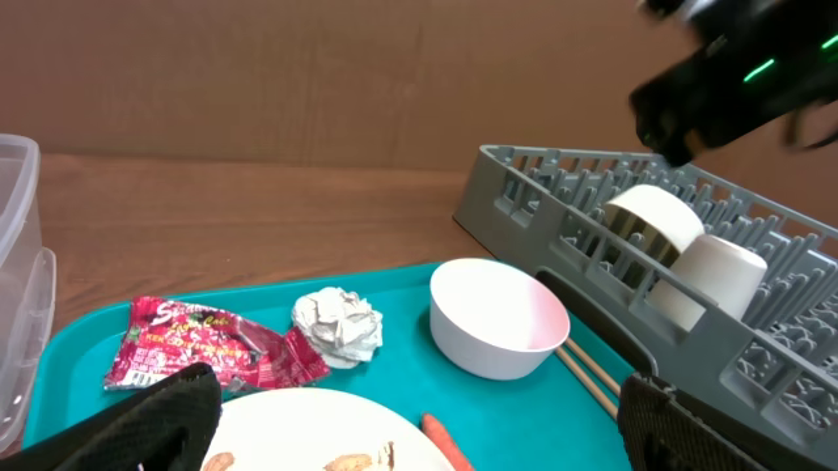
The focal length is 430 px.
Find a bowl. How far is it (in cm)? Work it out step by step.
Position in the image: (499, 315)
Edge pixels: (440, 265), (539, 364)
Apparent span = √((539 − 440)² + (364 − 265)²) = 140 px
Physical span ≈ 11.4 cm
Depth = focal length × physical span ÷ apparent span = 430 × 11.4 ÷ 140 = 35.0 cm
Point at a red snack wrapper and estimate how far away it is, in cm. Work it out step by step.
Position in the image: (181, 334)
Edge pixels: (122, 343), (308, 345)
Apparent span = √((308 − 122)² + (345 − 343)²) = 186 px
Physical span ≈ 11.2 cm
Depth = focal length × physical span ÷ apparent span = 430 × 11.2 ÷ 186 = 25.9 cm
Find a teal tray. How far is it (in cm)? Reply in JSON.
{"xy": [528, 424], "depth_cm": 31.1}
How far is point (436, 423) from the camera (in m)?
0.28
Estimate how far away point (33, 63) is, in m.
0.44
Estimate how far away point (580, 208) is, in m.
0.68
